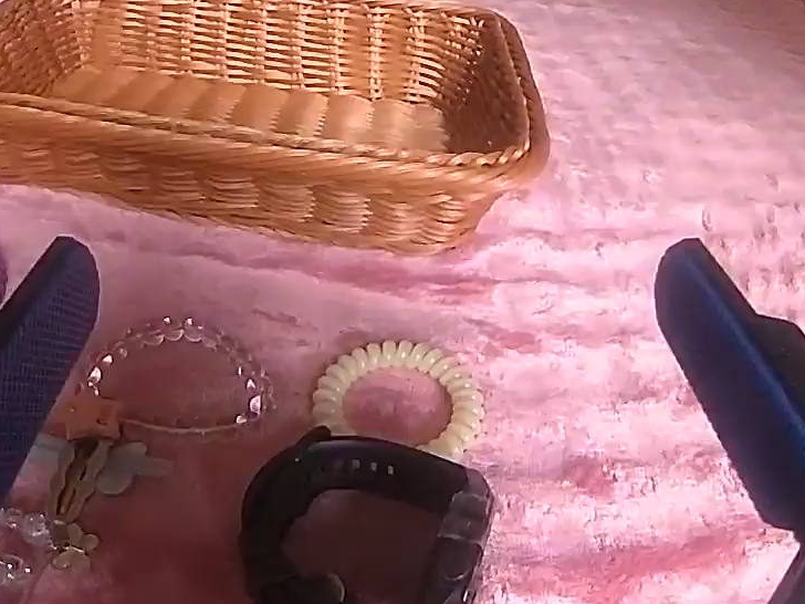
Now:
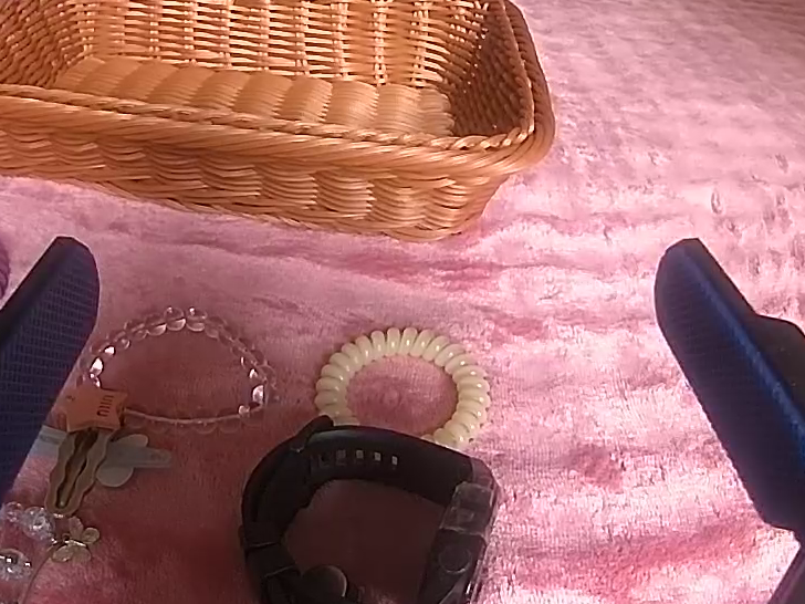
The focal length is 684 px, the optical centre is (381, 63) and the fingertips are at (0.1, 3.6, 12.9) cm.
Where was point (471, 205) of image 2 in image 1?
[466, 220]
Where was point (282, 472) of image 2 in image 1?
[281, 481]
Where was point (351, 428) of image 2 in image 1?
[347, 439]
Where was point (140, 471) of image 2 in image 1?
[140, 479]
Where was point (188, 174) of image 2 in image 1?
[186, 185]
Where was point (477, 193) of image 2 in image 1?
[472, 208]
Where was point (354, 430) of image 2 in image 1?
[351, 441]
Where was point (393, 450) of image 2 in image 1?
[389, 460]
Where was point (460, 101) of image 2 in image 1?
[455, 117]
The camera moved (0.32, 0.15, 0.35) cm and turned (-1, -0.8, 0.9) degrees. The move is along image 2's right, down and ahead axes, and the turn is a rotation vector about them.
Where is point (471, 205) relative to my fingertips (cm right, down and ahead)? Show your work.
In image 1: (466, 220)
Lens distortion: small
Without the rotation = (466, 220) rotated by (1, 0.8, -0.9) degrees = (478, 206)
Shift in x = 478 − 471 = 7 px, too small to triangulate
Depth ≈ 26.6 cm
Right of the camera = (x − centre x) × depth ÷ focal length = (471 − 381) × 26.6 ÷ 684 = 3.5 cm
Down from the camera = (y − centre y) × depth ÷ focal length = (205 − 63) × 26.6 ÷ 684 = 5.5 cm
Offset = (right, down, depth) − fingertips = (3.5, 5.5, 26.6) − (0.1, 3.6, 12.9) = (3.4, 1.9, 13.7) cm
Between the fingers? no
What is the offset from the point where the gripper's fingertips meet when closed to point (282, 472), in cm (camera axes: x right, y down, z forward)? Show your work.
In image 1: (281, 481)
Lens distortion: large, but it has little effect on this depth
Without the rotation = (281, 481) rotated by (1, 0.8, -0.9) degrees = (298, 465)
Shift in x = 298 − 282 = 16 px
Pixels from centre = 298 − 381 = -83 px
Depth = (focal length × move right − pixels from centre × move ahead) ÷ shift = (684 × 0.32 − (-83) × 0.35) ÷ 16 = (218.88 − (-29.05)) ÷ 16 = 247.93 ÷ 16 = 15.5 cm
Right of the camera ≈ -2.6 cm
Down from the camera ≈ 10.8 cm
Offset = (right, down, depth) − fingertips = (-2.6, 10.8, 15.5) − (0.1, 3.6, 12.9) = (-2.7, 7.2, 2.6) cm
Between the fingers? no
